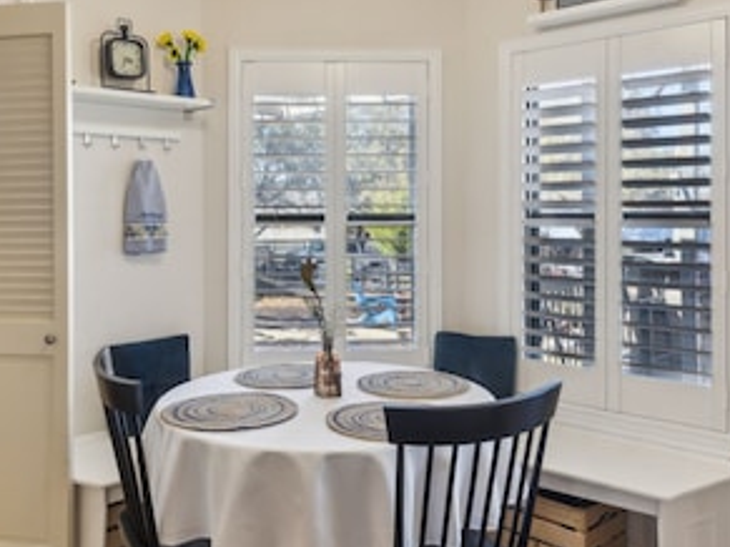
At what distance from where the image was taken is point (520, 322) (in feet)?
11.0

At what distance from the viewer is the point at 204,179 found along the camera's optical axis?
344 cm

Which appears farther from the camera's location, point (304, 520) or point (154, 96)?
point (154, 96)

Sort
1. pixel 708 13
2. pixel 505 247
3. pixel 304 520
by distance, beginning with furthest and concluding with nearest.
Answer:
1. pixel 505 247
2. pixel 708 13
3. pixel 304 520

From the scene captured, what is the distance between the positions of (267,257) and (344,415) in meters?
1.37

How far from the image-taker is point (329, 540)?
6.52 feet

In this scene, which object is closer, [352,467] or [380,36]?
[352,467]

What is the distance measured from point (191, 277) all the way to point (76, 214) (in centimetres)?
62

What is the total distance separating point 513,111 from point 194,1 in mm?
1530

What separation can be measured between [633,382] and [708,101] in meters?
1.11

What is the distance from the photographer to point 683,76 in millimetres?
2811

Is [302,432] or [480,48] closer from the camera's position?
[302,432]

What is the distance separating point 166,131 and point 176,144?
0.08 meters

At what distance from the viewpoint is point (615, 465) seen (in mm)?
2828

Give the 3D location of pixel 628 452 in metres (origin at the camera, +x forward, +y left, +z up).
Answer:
(2.96, -0.98, -0.66)

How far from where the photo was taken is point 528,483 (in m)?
2.30

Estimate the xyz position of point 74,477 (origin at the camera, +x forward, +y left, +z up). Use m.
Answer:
(2.61, 0.99, -0.68)

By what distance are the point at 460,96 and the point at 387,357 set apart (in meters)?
1.24

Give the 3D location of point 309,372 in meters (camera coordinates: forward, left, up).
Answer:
(2.74, 0.20, -0.34)

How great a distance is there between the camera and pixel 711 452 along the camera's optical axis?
9.38 feet

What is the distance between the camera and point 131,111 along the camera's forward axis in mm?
3157

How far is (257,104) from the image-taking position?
134 inches

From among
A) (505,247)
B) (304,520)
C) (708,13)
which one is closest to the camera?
(304,520)
